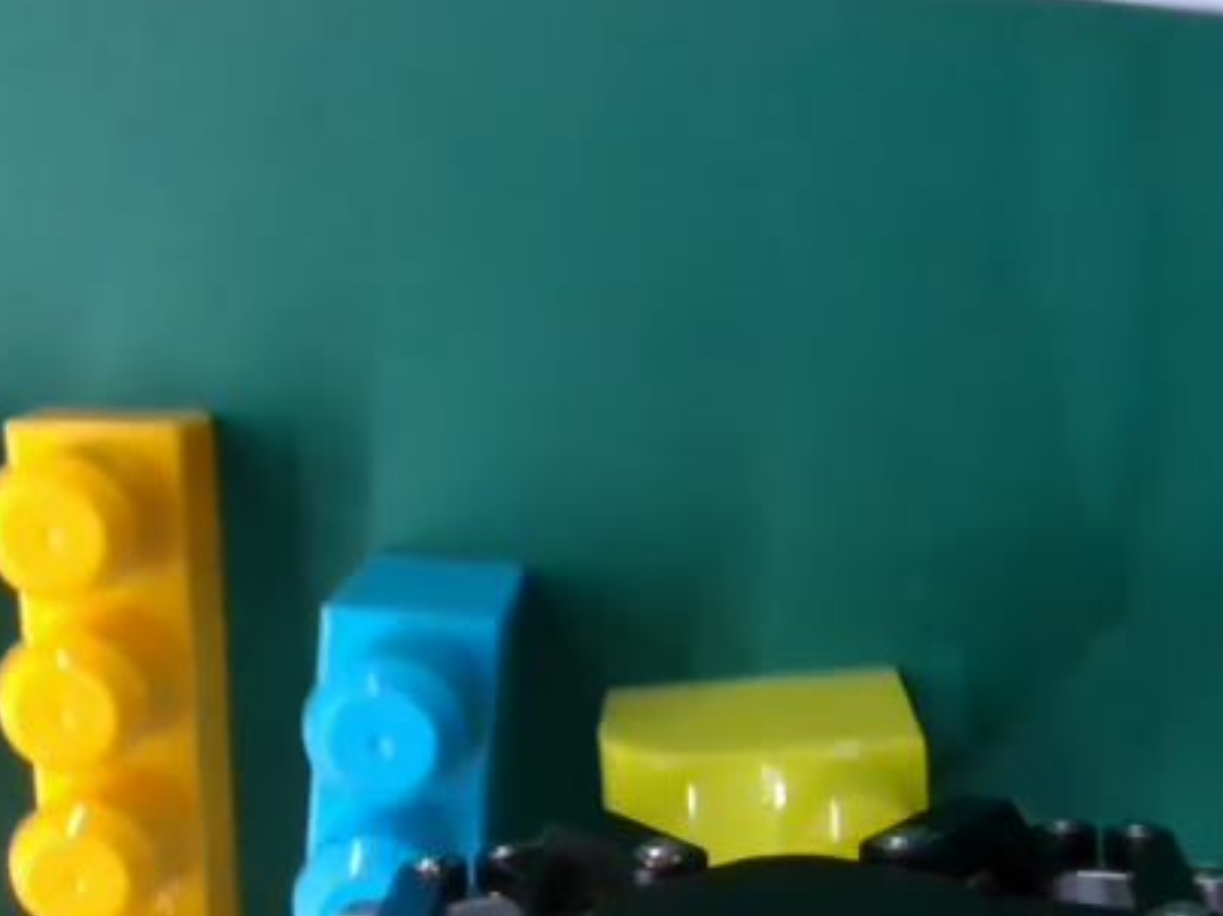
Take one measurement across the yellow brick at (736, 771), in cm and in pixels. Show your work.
Physical size: about 6.0 cm
Edges: (605, 781), (923, 759)
Size in pixels = sqrt((923 - 605)^2 + (781 - 759)^2) = 319 px
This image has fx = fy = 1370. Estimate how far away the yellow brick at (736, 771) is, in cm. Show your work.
Depth = focal length * physical size / size in pixels = 1370 * 6.0 / 319 = 25.8 cm
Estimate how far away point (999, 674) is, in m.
0.30
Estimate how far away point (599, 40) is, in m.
0.27
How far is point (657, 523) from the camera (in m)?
0.28
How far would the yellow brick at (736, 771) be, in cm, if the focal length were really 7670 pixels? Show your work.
Depth = focal length * physical size / size in pixels = 7670 * 6.0 / 319 = 144.3 cm
